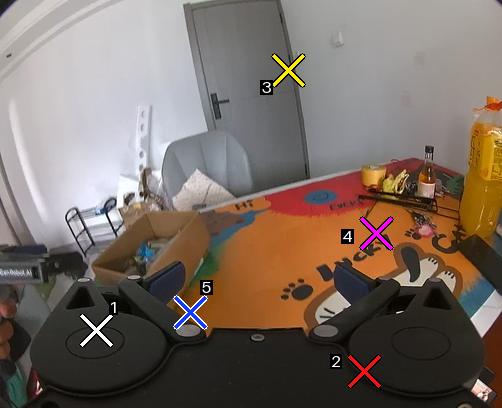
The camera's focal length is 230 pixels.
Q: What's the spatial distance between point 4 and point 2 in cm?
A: ~46.6 cm
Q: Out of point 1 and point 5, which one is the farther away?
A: point 5
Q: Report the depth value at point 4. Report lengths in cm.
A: ~44.6 cm
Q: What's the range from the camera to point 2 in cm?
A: ~3.9 cm
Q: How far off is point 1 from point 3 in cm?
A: ~222.9 cm
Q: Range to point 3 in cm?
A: ~185.3 cm
